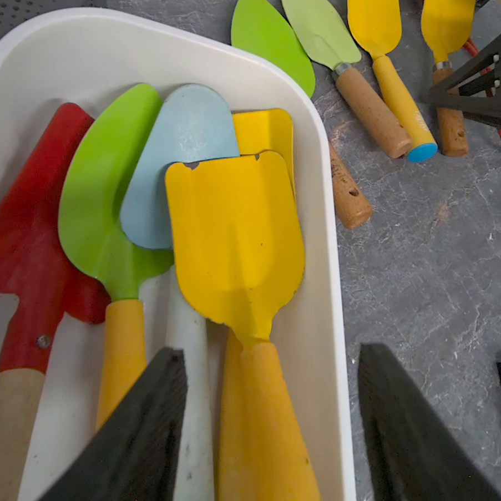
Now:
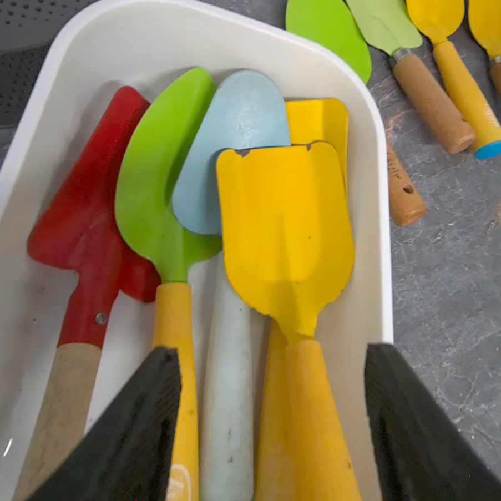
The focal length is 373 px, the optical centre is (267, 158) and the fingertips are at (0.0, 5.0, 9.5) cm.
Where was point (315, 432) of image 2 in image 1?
[272, 433]
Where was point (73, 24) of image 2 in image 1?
[8, 40]
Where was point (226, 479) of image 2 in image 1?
[185, 496]
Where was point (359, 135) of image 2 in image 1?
[304, 143]
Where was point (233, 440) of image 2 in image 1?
[191, 455]
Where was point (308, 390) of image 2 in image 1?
[264, 392]
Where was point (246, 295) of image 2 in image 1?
[200, 306]
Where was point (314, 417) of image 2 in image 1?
[270, 418]
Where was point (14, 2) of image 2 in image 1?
out of view
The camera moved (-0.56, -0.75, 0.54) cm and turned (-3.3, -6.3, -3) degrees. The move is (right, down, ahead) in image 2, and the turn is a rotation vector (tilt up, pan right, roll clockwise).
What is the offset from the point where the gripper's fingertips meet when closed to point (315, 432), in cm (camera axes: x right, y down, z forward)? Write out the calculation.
Match in image 1: (272, 433)
Lens distortion: small
With the camera's turn undone = (272, 433) rotated by (3.3, 6.3, 3) degrees = (299, 403)
Shift in y = 403 - 432 = -29 px
Pixels from centre = 403 - 158 = 245 px
Depth = (focal length * move down - pixels from centre * move ahead) / shift = (373 * (-0.75) - 245 * 0.54) / (-29) = (-279.75 - 132.3) / (-29) = -412.05 / (-29) = 14.2 cm
Right of the camera ~ 1.9 cm
Down from the camera ~ 9.8 cm
Offset = (right, down, depth) - fingertips = (1.9, 9.8, 14.2) - (0.0, 5.0, 9.5) = (1.9, 4.8, 4.7) cm
Is that point where the fingertips would close? no
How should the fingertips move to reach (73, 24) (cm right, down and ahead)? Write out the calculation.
Match in image 1: (8, 40)
Lens distortion: small, but non-square pixels can throw off triangulation
Estimated depth ~ 15.9 cm
Right of the camera ~ -8.3 cm
Down from the camera ~ -5.3 cm
Offset = (right, down, depth) - fingertips = (-8.3, -5.3, 15.9) - (0.0, 5.0, 9.5) = (-8.3, -10.3, 6.4) cm
Is that point where the fingertips would close? no
